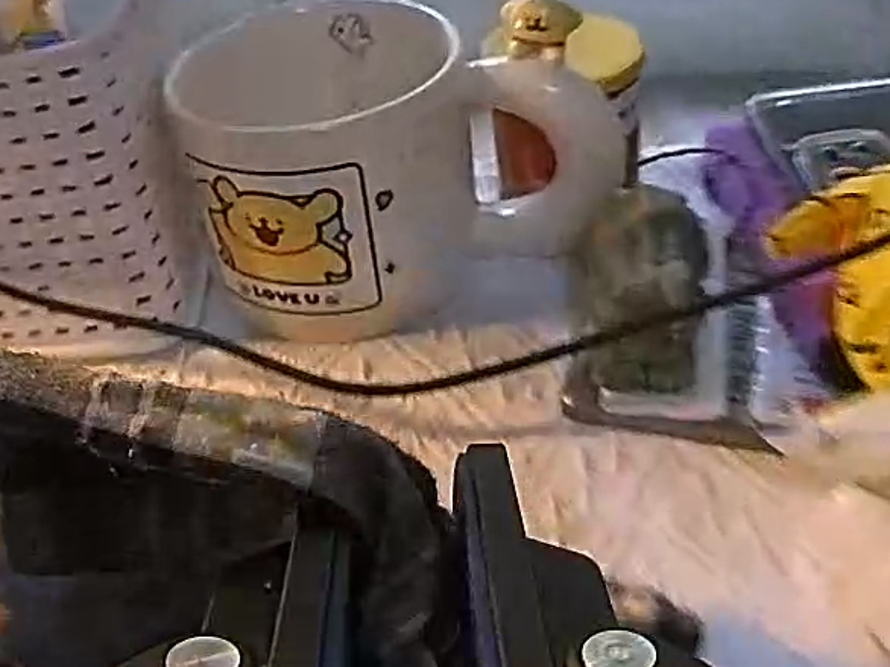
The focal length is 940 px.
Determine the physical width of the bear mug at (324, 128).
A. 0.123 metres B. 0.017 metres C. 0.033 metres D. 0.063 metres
A.
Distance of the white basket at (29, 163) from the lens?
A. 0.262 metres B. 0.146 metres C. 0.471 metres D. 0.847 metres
A.
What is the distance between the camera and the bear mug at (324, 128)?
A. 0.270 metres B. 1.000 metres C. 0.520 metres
A.
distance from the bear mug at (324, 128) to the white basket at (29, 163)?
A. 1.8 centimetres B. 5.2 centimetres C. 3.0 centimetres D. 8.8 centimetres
D.
